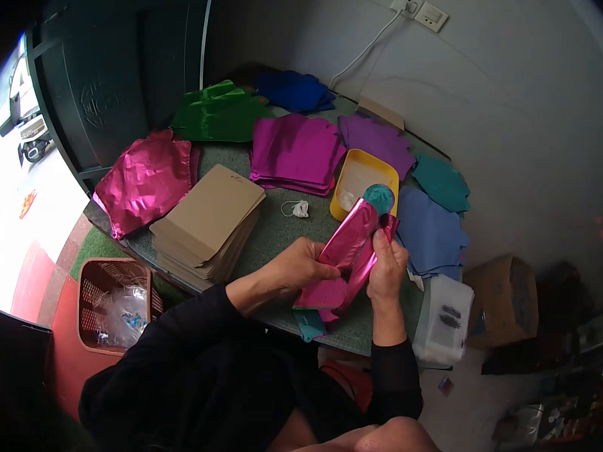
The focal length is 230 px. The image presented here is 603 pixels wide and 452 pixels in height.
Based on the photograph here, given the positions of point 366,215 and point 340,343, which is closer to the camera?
point 366,215

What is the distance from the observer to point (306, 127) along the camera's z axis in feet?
1.83

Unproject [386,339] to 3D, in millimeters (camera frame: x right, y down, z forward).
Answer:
(135, 185, 325)

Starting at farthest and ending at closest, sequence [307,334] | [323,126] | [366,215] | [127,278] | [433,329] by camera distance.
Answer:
[127,278] > [323,126] > [433,329] > [307,334] > [366,215]

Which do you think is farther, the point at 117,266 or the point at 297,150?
the point at 117,266

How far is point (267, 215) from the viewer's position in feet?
1.46

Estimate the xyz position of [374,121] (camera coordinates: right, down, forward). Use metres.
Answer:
(0.238, -0.353, 0.694)

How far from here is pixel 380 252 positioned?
12.48 inches

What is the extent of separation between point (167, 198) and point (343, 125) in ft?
1.69

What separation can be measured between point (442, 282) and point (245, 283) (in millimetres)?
444

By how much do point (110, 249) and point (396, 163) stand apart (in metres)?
1.42

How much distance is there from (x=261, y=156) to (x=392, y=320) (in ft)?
1.34

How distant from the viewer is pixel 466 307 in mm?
435

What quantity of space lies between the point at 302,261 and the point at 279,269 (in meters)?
0.03

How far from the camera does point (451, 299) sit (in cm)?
44.3

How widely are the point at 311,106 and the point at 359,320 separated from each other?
1.962 feet

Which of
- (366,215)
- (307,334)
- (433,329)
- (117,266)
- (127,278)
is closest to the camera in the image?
(366,215)

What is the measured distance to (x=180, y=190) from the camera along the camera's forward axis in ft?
1.30

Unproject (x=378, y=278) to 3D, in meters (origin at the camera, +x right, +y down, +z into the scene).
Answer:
(0.110, 0.076, 0.316)

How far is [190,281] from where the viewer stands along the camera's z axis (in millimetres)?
336

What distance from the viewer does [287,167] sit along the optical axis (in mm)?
491

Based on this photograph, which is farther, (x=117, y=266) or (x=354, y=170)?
(x=117, y=266)

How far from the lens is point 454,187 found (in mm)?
634
